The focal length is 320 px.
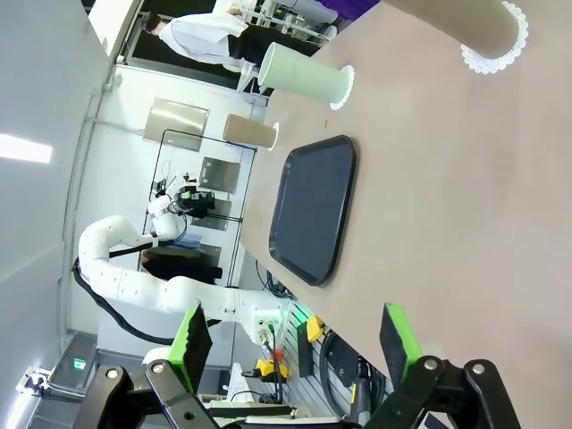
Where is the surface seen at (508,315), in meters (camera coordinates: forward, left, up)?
(0.218, -0.180, -0.076)

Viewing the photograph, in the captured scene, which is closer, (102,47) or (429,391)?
(429,391)

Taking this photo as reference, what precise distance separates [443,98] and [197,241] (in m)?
4.093

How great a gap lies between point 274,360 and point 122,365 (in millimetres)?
4178

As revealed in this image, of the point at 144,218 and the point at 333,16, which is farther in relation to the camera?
the point at 144,218

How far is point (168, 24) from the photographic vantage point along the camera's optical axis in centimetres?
194.1

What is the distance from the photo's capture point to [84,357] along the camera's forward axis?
3.463m

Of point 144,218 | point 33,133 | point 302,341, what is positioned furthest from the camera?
point 144,218

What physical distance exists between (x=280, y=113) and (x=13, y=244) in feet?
8.685

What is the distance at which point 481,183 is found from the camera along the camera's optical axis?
272 millimetres

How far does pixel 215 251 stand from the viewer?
13.936ft

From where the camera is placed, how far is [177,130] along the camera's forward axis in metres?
3.932

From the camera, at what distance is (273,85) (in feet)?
1.812

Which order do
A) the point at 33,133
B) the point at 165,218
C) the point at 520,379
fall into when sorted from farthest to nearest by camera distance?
the point at 33,133 > the point at 165,218 > the point at 520,379

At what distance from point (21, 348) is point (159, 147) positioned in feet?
9.554

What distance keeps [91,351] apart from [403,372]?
4811 millimetres

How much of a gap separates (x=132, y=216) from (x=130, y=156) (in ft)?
2.529

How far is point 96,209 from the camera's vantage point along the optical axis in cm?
365.1

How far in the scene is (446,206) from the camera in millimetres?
313

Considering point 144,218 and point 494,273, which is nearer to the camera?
point 494,273

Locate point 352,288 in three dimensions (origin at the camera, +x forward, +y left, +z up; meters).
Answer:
(0.455, -0.089, -0.093)

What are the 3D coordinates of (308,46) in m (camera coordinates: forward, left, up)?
(2.275, -0.142, 1.387)

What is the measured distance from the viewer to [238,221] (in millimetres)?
4314
